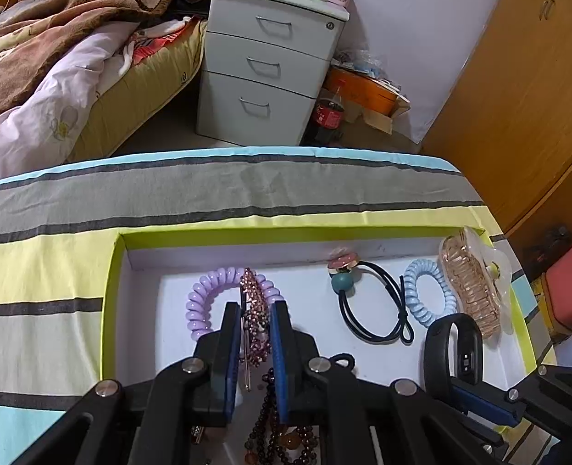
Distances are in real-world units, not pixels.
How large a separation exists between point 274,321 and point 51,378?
11.5 centimetres

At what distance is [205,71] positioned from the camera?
76.9 centimetres

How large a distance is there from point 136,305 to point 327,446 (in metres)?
0.111

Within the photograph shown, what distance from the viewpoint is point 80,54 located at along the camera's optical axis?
0.339m

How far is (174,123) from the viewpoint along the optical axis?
3.136 ft

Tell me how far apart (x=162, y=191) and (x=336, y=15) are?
74.4cm

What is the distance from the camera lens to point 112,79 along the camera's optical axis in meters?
0.444

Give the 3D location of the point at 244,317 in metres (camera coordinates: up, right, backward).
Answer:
(-0.040, -0.019, -0.128)

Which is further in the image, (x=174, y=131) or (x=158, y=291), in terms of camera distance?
(x=174, y=131)

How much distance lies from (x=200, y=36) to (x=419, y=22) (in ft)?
3.003

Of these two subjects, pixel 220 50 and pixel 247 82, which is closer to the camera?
pixel 220 50

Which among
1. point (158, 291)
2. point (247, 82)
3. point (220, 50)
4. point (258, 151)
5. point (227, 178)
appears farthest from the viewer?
point (247, 82)

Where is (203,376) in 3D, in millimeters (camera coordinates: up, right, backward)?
(-41, -23, -71)

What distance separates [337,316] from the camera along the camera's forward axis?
0.505ft

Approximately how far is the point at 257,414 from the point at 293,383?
0.059 meters

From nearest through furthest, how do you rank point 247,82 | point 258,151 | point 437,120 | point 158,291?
point 158,291, point 258,151, point 247,82, point 437,120

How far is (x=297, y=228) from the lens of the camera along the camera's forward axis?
0.144 meters

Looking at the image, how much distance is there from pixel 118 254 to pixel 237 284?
2.47 inches

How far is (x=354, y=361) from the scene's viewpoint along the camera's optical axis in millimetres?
140

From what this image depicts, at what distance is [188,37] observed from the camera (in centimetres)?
65.0

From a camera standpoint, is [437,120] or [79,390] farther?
[437,120]

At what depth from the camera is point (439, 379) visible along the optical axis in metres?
0.120

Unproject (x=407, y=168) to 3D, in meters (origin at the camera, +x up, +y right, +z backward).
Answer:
(0.068, 0.131, -0.279)
